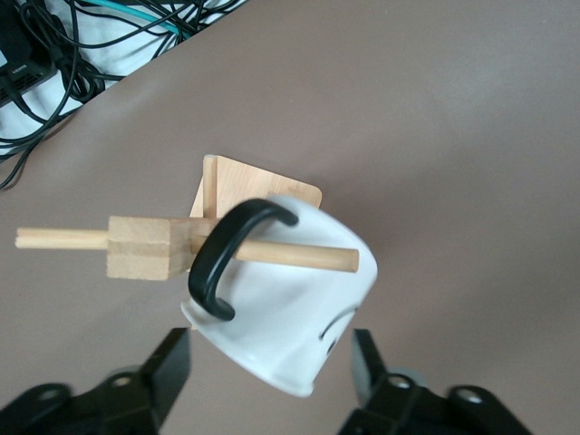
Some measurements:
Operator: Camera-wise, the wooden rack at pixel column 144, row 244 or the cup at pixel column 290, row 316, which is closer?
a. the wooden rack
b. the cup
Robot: a
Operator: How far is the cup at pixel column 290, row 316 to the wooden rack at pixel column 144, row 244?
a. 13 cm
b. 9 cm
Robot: b
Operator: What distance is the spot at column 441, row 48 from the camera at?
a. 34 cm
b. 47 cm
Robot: b
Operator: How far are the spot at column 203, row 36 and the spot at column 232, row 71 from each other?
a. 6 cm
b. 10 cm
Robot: a
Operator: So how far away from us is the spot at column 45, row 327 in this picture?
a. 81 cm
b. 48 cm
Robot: b
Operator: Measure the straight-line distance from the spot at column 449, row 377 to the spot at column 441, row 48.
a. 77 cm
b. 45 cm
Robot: b
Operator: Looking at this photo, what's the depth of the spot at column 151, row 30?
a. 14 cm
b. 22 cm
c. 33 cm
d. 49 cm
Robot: d
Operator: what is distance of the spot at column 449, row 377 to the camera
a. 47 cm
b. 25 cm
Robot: a
